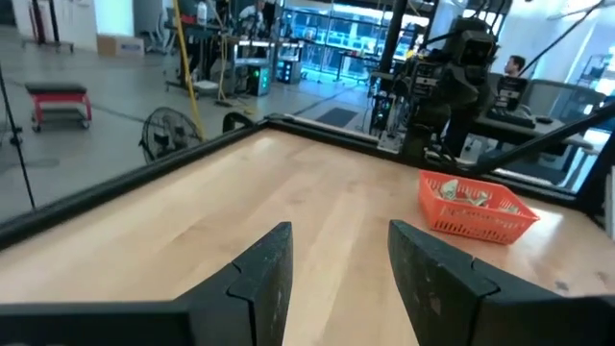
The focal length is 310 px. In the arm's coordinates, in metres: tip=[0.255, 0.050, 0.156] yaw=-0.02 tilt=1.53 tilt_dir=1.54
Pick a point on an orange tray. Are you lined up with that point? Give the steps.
Orange tray: pixel (481, 222)
Going straight down, the gripper lands: below the image
Gap right in the image ≈ 0.261 m
Gap up in the image ≈ 0.291 m
Image right, in the arm's axes = (cos(yaw), sin(yaw)) = (cos(-0.02), sin(-0.02)) = (1.000, -0.020)
Image up, in the arm's axes = (-sin(yaw), cos(yaw)) = (0.020, 1.000)
Move = gap right × image right + gap up × image up = 0.261 × (1.000, -0.020) + 0.291 × (0.020, 1.000) = (0.267, 0.286) m
New position = tip + move = (0.255, 0.050) + (0.267, 0.286) = (0.522, 0.336) m
Distance to move = √(0.267² + 0.286²) = 0.391 m
Lined up (within 0.02 m)? 0.391 ≥ 0.02, so no
